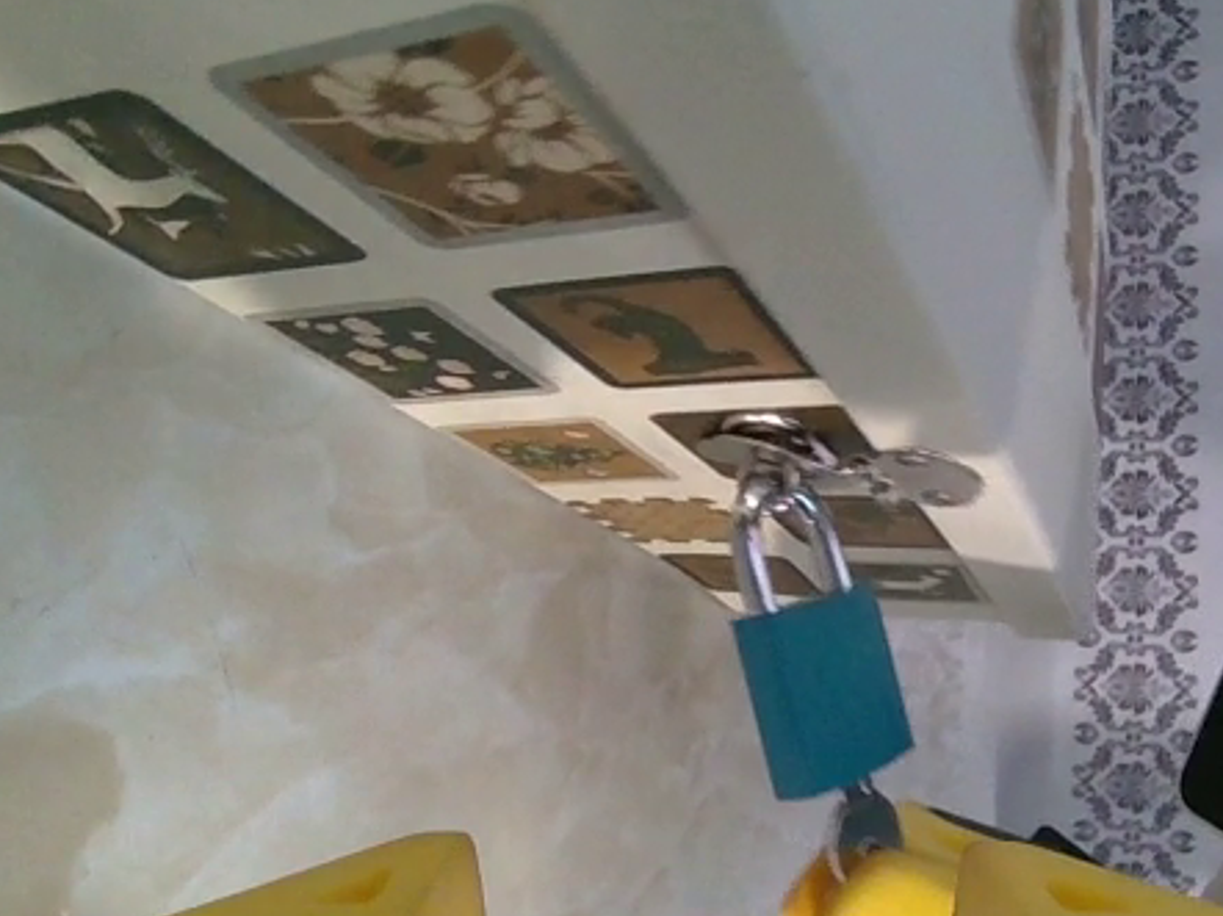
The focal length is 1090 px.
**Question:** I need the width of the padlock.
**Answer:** 2.0 centimeters

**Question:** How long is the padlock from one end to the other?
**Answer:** 4.4 centimeters

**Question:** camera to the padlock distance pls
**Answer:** 14.3 centimeters

